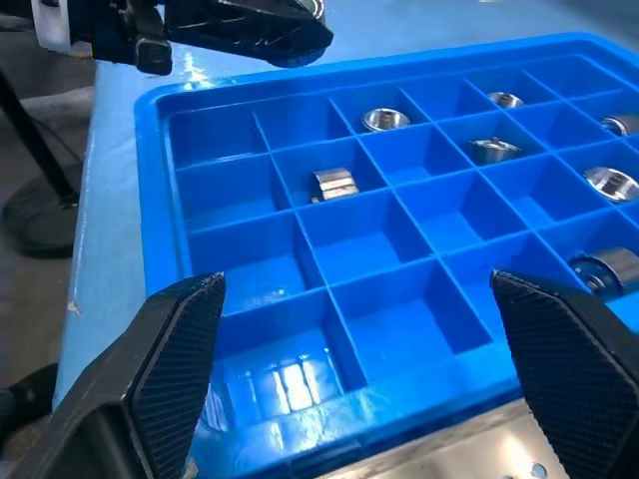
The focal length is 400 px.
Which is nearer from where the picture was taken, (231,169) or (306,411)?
(306,411)

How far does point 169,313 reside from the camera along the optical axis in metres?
0.07

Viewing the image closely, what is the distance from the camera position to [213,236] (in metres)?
0.19

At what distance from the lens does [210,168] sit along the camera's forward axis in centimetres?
21.6

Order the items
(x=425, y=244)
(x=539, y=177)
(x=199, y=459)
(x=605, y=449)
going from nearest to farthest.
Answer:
(x=605, y=449), (x=199, y=459), (x=425, y=244), (x=539, y=177)

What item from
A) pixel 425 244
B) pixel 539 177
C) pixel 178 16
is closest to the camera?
pixel 178 16

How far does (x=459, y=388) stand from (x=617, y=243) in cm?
14.0

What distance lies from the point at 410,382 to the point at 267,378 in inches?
3.02

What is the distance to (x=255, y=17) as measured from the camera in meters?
0.15

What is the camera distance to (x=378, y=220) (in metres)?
0.22

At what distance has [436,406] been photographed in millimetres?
122

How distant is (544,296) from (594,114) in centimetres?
26.3

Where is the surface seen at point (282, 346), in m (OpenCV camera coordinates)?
(-0.014, 0.051, 0.187)

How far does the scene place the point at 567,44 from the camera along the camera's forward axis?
0.29 metres

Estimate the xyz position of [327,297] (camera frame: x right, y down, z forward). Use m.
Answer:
(0.007, 0.025, 0.172)

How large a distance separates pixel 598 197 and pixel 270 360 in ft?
0.62

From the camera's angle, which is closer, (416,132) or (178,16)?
(178,16)

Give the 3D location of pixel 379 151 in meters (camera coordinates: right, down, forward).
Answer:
(0.042, -0.055, 0.246)

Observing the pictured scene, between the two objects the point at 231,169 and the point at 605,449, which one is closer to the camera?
the point at 605,449

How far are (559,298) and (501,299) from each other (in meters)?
0.02

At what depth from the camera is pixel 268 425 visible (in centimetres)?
11.5

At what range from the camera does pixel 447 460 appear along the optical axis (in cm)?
15.3

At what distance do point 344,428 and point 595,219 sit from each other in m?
0.17
